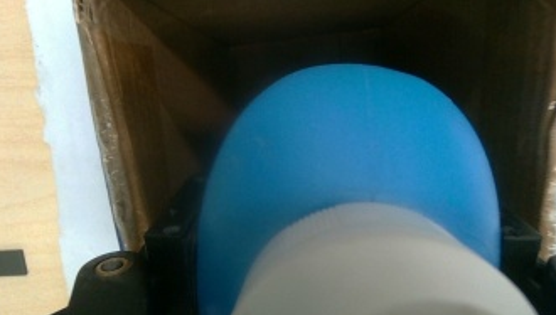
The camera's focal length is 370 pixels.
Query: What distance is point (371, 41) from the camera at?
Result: Approximately 21.3 cm
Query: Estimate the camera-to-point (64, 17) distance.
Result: Approximately 23.2 cm
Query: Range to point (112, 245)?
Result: Approximately 25.3 cm
